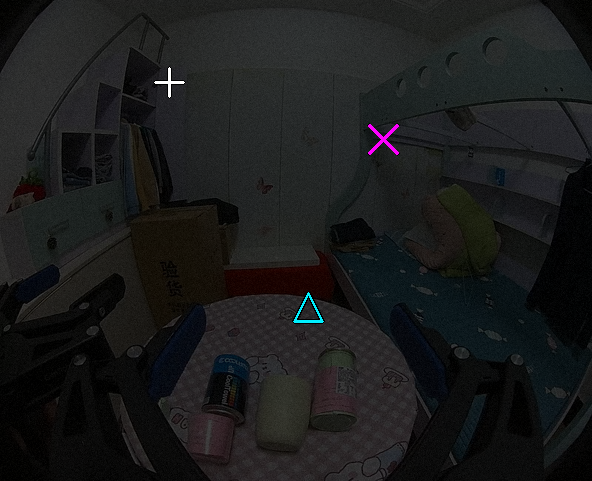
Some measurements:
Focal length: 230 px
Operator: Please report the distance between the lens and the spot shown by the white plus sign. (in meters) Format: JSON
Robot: {"result_m": 1.24}
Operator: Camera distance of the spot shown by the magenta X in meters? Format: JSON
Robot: {"result_m": 1.66}
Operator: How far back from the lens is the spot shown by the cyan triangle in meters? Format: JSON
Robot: {"result_m": 0.58}
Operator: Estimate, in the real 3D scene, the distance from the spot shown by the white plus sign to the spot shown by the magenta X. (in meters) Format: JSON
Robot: {"result_m": 1.79}
